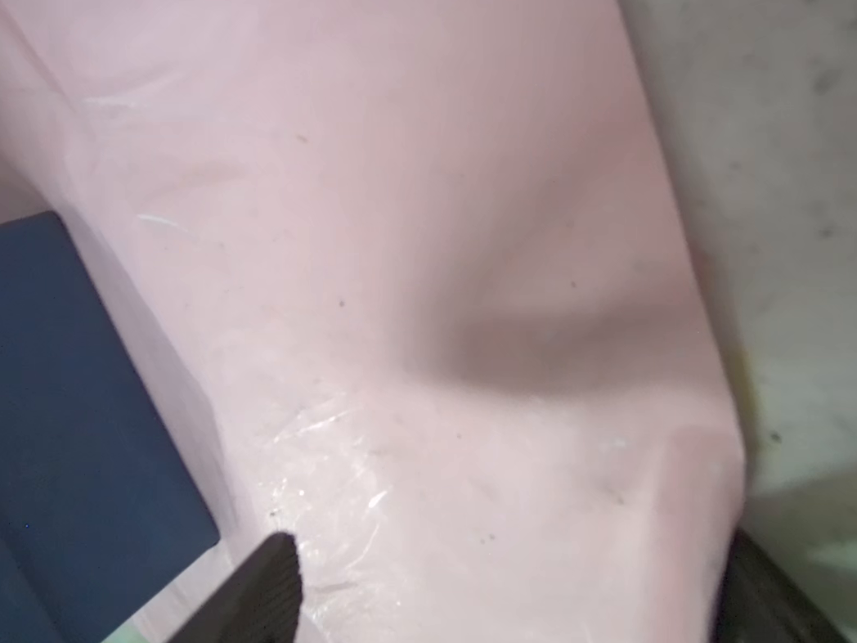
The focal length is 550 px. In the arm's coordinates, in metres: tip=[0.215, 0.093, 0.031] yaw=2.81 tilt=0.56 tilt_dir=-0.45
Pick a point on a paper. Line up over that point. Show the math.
Paper: pixel (282, 44)
Going straight down, the gripper lands at: (553, 481)
Offset right in the picture ≈ -0.058 m
Offset up in the picture ≈ 0.076 m
Picture right, in the arm's axes = (cos(yaw), sin(yaw)) = (cos(2.81), sin(2.81)) = (-0.946, 0.326)
Picture up, in the arm's axes = (-sin(yaw), cos(yaw)) = (-0.326, -0.946)
Move = offset right × picture right + offset up × picture up = -0.058 × (-0.946, 0.326) + 0.076 × (-0.326, -0.946) = (0.030, -0.091) m
Goal = tip + move = (0.215, 0.093) + (0.030, -0.091) = (0.245, 0.002) m
Length of the move = √(0.030² + (-0.091)²) = 0.096 m
Lined up before the move (within 0.02 m)? 0.096 ≥ 0.02, so no
